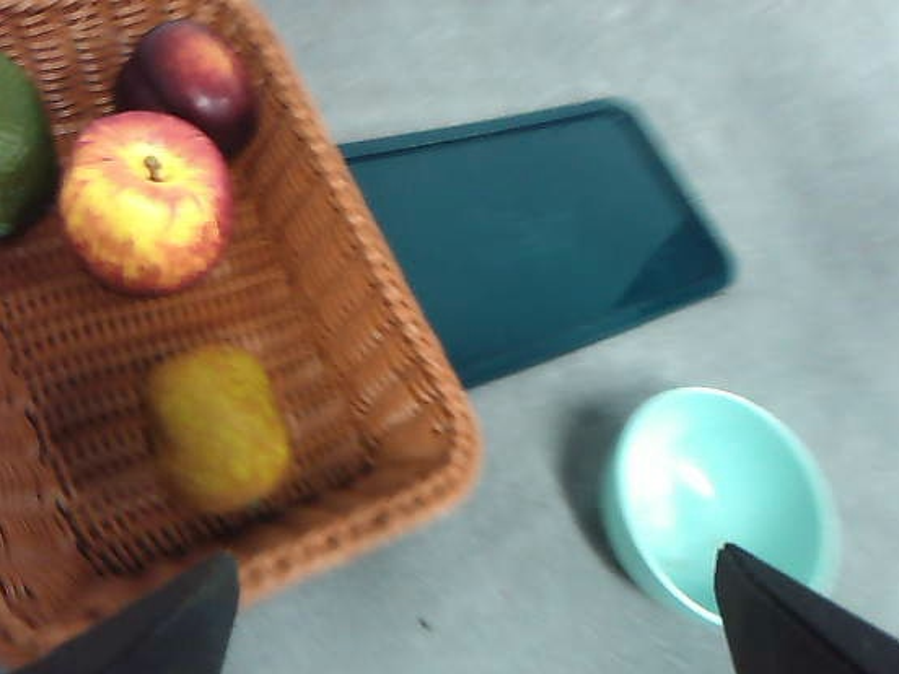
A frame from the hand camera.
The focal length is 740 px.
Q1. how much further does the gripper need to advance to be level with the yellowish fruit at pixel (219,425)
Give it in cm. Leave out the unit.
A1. 16.3

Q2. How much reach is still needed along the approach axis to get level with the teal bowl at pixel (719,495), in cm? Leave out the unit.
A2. 27.4

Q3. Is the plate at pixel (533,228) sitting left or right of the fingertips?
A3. right

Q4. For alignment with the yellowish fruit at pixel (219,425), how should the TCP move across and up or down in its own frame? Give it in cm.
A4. left: 10.4; down: 4.4

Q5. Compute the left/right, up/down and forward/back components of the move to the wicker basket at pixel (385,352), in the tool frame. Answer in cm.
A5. left: 4.5; down: 3.2; forward: 22.3

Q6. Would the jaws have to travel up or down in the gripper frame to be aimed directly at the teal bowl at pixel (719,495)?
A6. down

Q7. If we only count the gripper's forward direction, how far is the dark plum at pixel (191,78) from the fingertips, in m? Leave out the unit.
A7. 0.258

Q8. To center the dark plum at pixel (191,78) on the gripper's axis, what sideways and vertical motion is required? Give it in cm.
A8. left: 13.1; up: 8.6

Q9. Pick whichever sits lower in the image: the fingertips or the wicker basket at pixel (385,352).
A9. The fingertips

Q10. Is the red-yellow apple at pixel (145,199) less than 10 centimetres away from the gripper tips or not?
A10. No

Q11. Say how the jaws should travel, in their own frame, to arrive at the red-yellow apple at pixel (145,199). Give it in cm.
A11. left: 13.5; up: 3.9; forward: 20.0

